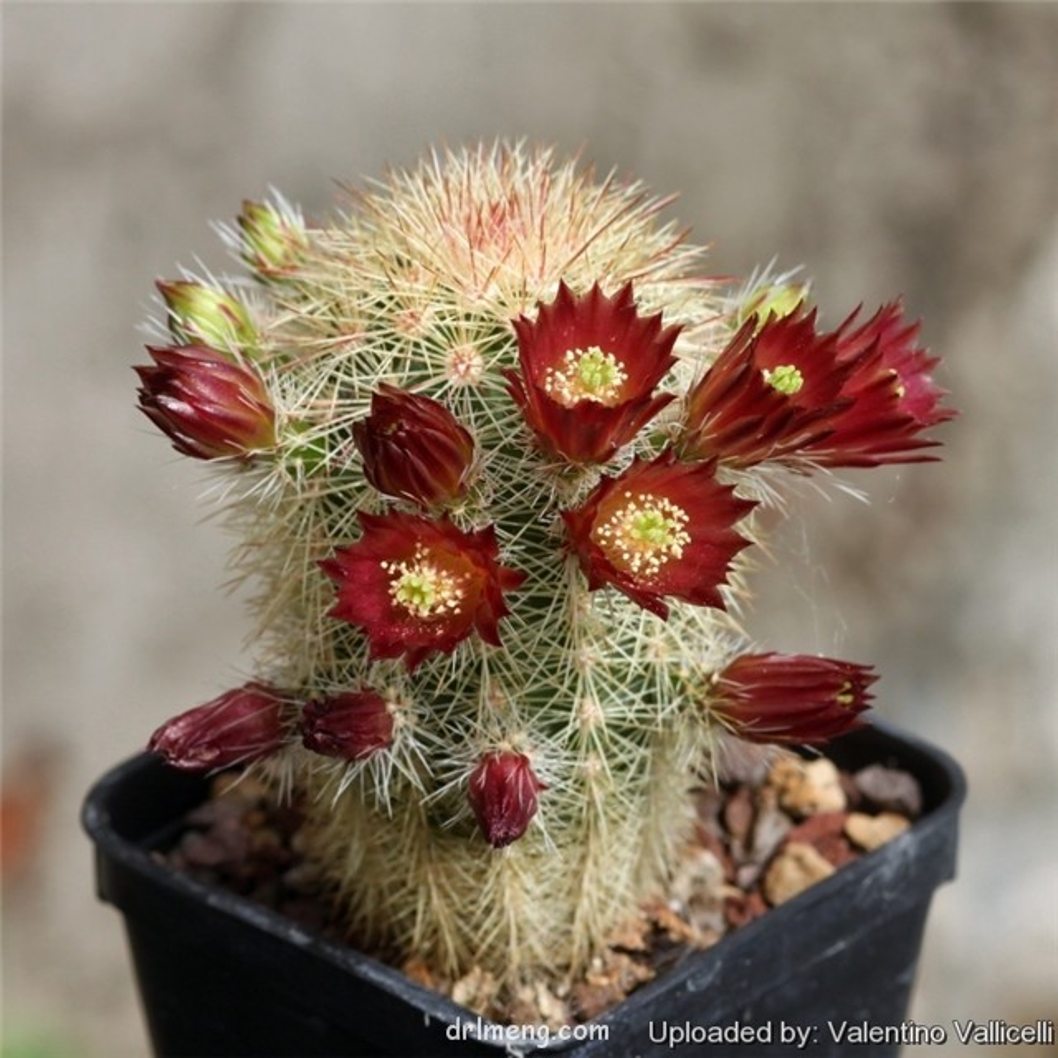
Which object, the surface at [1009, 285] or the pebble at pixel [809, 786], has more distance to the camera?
surface at [1009, 285]

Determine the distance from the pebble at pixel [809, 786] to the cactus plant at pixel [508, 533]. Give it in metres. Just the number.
0.087

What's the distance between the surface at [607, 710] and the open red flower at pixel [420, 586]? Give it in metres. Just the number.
0.036

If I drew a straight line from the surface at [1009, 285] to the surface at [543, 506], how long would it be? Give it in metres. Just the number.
0.202

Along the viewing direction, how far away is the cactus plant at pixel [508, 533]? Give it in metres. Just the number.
0.249

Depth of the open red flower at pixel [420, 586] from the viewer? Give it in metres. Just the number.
0.234

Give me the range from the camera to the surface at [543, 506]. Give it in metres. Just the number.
0.250

